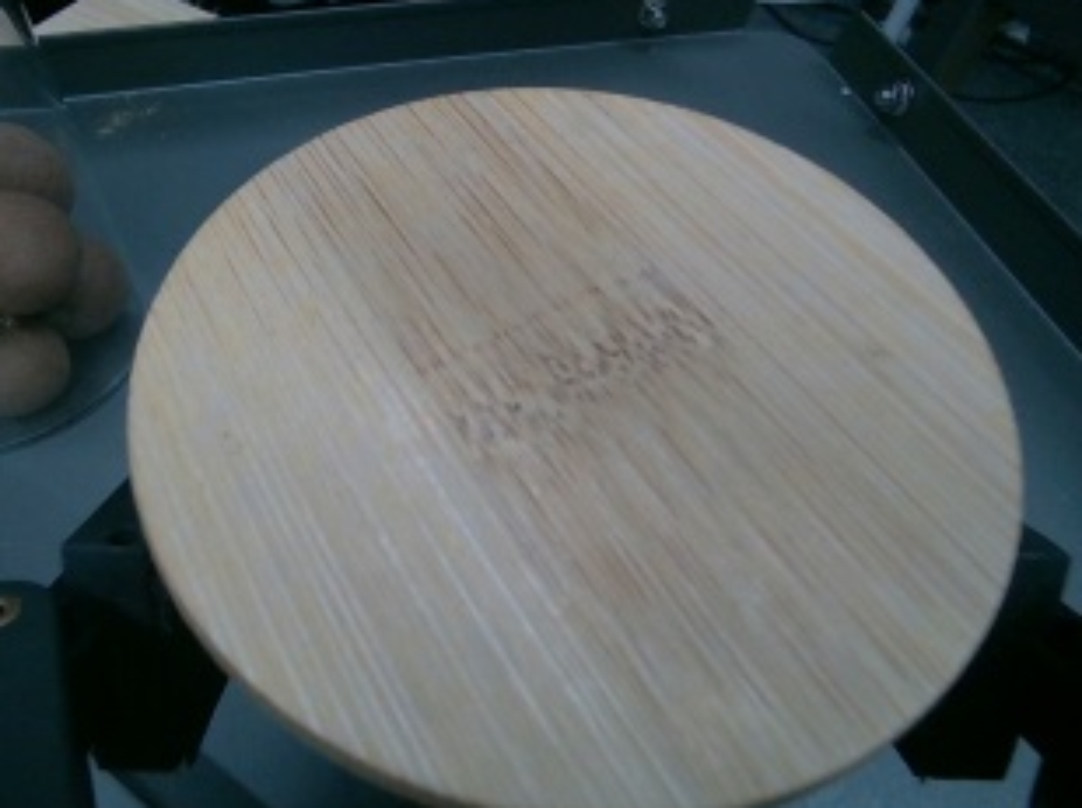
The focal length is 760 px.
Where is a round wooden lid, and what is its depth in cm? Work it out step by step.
Position in the image: (572, 435)
Endpoints: (131, 452), (1020, 452)
Span in the image = 1020 - 131 = 889 px
Actual span ≈ 6.4 cm
Depth = focal length × actual span / span in the image = 760 × 6.4 / 889 = 5.5 cm
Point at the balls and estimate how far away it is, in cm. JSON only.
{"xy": [15, 253], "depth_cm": 13.4}
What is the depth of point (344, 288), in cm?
6.4
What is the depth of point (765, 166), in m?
0.072
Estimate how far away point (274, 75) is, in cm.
23.2
